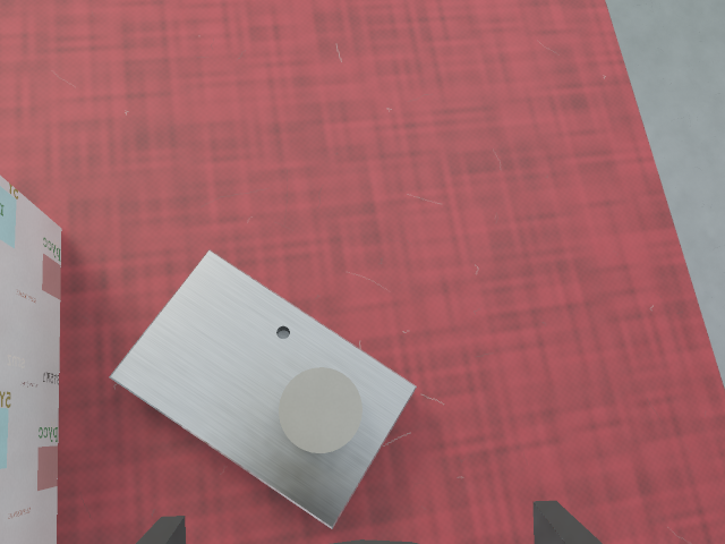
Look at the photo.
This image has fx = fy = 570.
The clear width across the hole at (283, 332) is 0.4 centimetres.
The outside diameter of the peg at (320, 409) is 2.5 centimetres.
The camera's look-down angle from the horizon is 73°.
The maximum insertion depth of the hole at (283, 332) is 0.8 centimetres.
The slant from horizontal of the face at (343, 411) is 0°.
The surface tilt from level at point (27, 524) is 90°.
